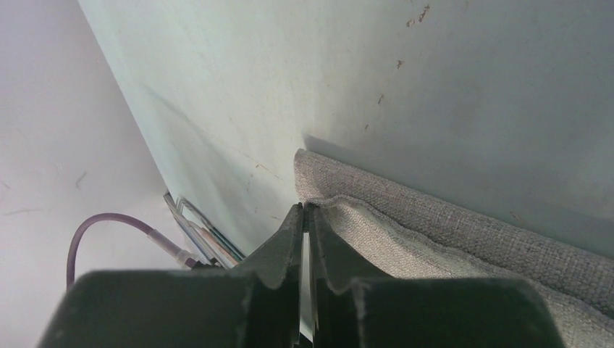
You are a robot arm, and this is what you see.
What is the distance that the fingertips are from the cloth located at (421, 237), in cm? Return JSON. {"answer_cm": 5.6}
